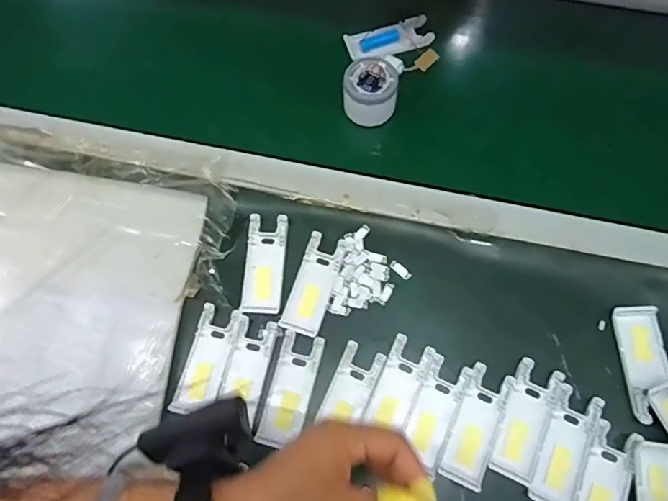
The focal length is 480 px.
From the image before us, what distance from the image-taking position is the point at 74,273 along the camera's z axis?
499 mm

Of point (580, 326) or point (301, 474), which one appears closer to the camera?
point (301, 474)

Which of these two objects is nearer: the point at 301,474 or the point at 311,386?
the point at 301,474

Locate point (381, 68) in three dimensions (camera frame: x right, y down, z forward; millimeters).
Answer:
(52, -198, 521)

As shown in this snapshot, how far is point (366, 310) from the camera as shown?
0.481 metres

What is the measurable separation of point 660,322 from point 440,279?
0.692 ft

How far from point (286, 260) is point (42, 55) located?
32.94 inches

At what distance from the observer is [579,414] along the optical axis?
439 mm

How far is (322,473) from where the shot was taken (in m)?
0.292

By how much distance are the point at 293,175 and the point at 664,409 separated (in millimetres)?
420

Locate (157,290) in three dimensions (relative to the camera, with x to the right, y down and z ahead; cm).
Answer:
(-17.9, 4.0, 48.4)

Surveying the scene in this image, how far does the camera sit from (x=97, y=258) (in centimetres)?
50.1

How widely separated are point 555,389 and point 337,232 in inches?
10.10

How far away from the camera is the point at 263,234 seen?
19.98 inches

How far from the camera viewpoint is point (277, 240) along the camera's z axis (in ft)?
1.657

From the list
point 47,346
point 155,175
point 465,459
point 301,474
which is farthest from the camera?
point 155,175

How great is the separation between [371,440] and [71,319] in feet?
1.135

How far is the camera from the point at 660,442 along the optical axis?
42.0cm

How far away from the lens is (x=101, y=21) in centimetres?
97.3

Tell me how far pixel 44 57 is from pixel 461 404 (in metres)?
1.022

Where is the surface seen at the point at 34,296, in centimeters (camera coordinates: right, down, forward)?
(-30.8, 4.8, 49.4)

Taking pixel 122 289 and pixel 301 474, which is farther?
pixel 122 289

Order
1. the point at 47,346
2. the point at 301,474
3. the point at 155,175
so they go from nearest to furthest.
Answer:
the point at 301,474
the point at 47,346
the point at 155,175
